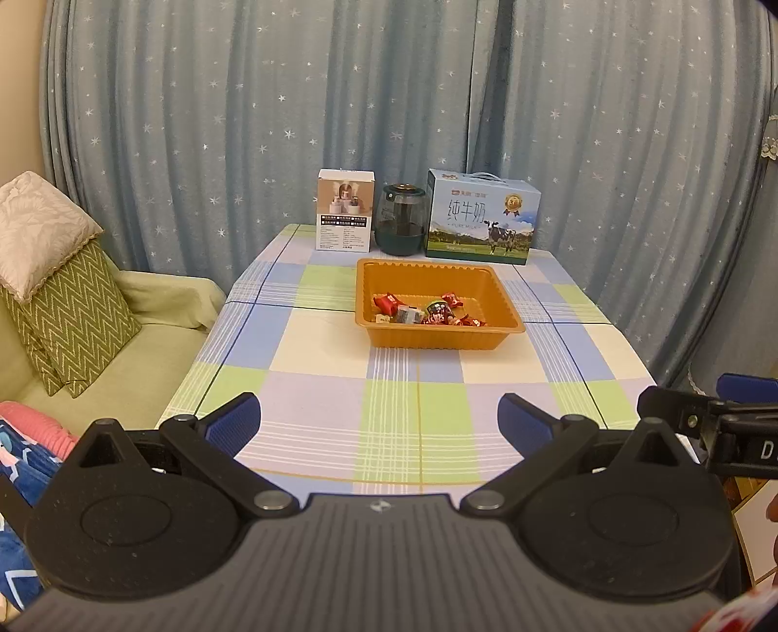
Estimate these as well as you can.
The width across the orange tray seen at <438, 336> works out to 28cm.
